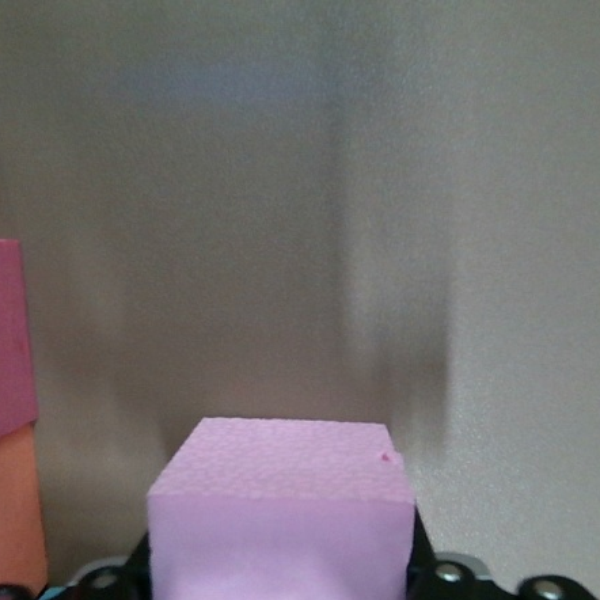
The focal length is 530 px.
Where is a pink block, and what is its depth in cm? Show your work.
Position in the image: (281, 519)
Edges: (151, 534), (411, 534)
Size in pixels = 411 - 151 = 260 px
True size: about 5.8 cm
Depth = focal length * true size / size in pixels = 530 * 5.8 / 260 = 11.8 cm
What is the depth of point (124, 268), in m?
0.170
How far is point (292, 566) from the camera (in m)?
0.118
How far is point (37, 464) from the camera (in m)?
0.178
